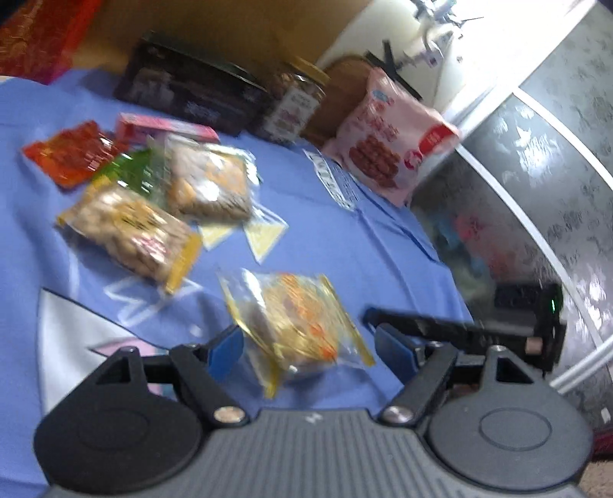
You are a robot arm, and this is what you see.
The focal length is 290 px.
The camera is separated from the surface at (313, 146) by fifty-four centimetres.
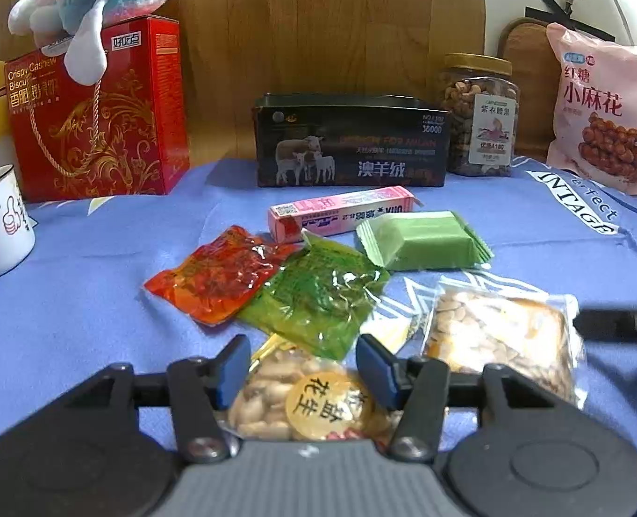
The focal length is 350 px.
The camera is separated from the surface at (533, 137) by forty-three centimetres.
